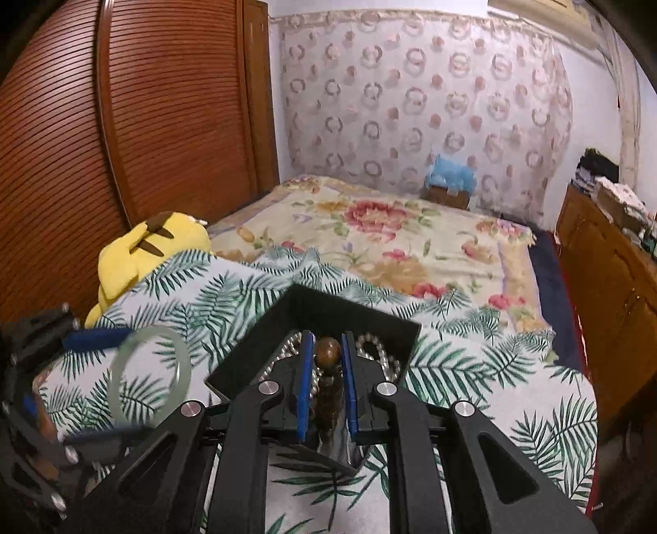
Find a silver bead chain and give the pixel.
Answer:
(380, 349)

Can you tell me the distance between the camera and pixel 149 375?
220mm

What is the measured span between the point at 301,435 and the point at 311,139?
2248 millimetres

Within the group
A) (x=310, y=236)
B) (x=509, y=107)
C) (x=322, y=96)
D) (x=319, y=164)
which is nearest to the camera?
(x=310, y=236)

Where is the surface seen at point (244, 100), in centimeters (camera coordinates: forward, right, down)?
(96.8, -40.5, -86.5)

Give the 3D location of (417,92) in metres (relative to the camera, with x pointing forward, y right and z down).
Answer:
(1.373, 0.650, -1.329)

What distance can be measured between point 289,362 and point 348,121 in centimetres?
206.8

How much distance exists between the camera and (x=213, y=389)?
0.521 feet

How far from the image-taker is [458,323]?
53.3 cm

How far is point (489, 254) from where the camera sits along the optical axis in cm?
84.9

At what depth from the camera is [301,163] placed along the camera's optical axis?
2.125m

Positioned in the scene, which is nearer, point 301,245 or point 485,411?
point 485,411

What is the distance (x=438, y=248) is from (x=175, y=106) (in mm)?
1164

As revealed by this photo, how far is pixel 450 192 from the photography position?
5.044ft

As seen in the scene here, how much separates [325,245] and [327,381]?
31.61 inches

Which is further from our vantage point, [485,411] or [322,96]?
[322,96]

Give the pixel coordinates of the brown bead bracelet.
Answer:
(327, 353)

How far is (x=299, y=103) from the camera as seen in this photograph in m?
1.757

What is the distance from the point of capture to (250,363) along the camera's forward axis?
0.208m
